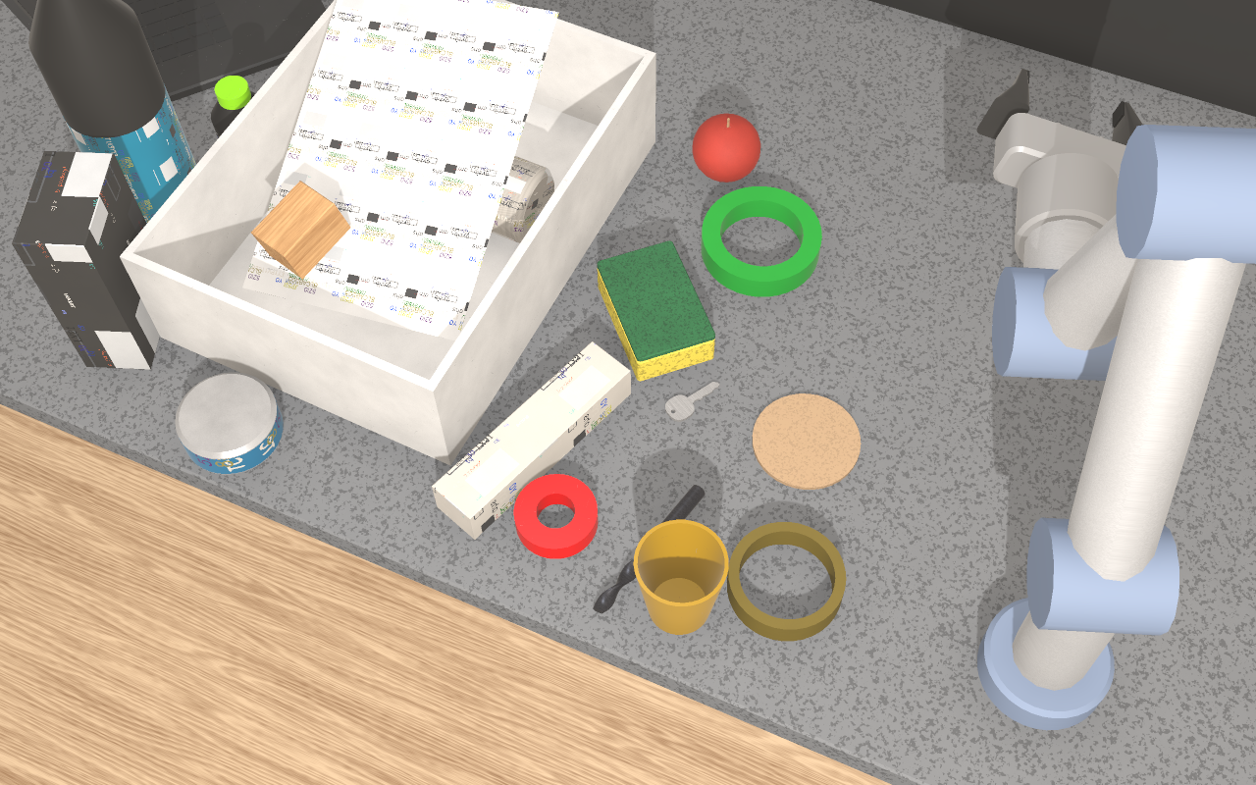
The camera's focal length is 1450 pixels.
The sponge at (655,310) lies at roughly 1.27 m from the camera.
Measured from the camera, the surface at (272,6) sits behind the box at (532,440) by 0.31 m.
By my estimate, the cup at (680,574) is 1.17 m from the camera.
From the lens, the can at (229,423) is about 1.21 m away.
The z-distance from the camera to the surface at (785,430) is 1.24 m.
